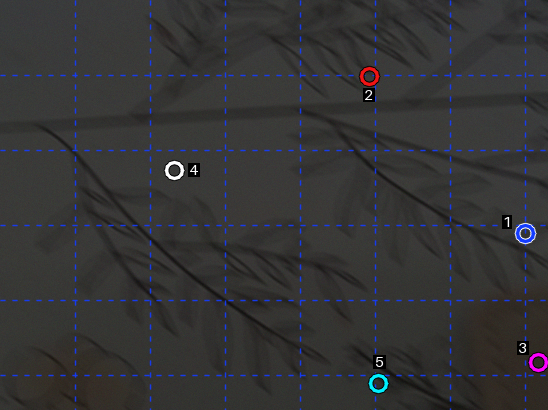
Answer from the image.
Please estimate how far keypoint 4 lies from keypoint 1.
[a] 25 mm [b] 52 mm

b

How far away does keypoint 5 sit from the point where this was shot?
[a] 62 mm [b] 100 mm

b

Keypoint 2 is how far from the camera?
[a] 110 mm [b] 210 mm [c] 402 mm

a

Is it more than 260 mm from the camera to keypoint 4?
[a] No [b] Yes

a

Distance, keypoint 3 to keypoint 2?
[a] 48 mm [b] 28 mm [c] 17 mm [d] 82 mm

a

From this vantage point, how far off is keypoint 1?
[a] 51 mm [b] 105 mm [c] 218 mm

b

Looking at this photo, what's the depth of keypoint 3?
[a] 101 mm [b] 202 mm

a

